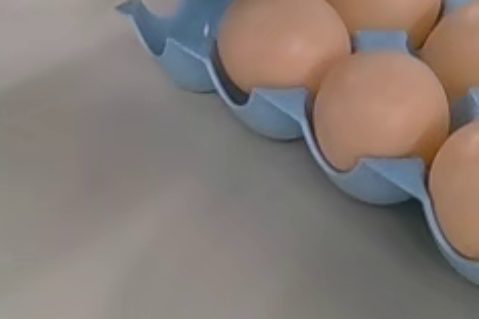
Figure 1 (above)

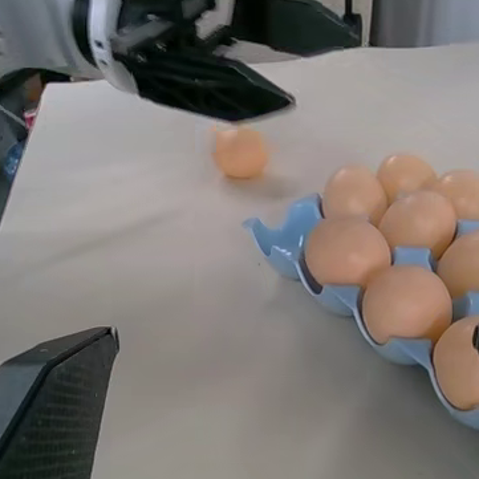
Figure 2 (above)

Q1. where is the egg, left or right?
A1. Right.

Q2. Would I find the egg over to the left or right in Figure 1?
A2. Right.

